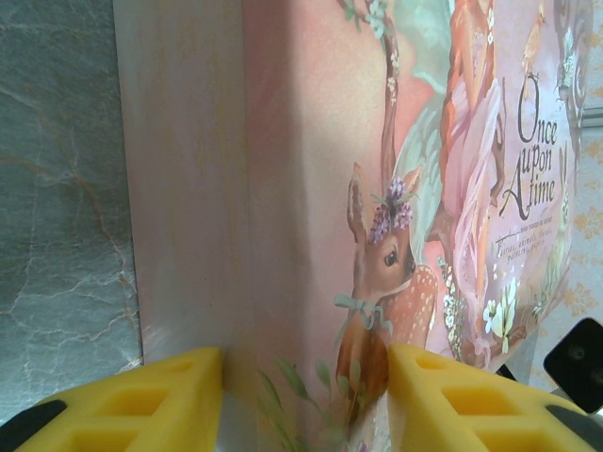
**What's the camera depth reading for the spot at x=429, y=348?**
107 mm

**What distance is the spot at x=204, y=434 from the camera at?**
77 mm

**How far off is the spot at x=429, y=348 from the grey marbled table near x=57, y=188?**
119 mm

**Camera distance of the grey marbled table near x=57, y=188?**
109 mm

**Can you estimate how far the spot at x=204, y=434 is from the spot at x=52, y=148?**
90 mm

**Find the distance between the spot at x=52, y=148 and the camera.**
107 mm

